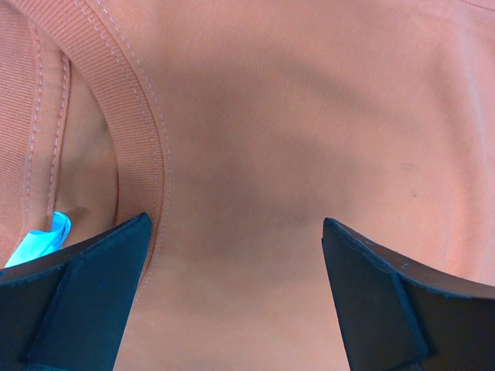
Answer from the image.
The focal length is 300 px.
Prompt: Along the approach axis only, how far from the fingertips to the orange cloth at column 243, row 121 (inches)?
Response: 1.5 in.

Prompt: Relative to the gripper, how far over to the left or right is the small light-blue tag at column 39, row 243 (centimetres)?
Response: 7.7 cm to the left, roughly.

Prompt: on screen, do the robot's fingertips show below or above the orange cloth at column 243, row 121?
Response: In the picture, the robot's fingertips are below the orange cloth at column 243, row 121.

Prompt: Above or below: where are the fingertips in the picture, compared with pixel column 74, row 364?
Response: In the picture, the fingertips are above pixel column 74, row 364.

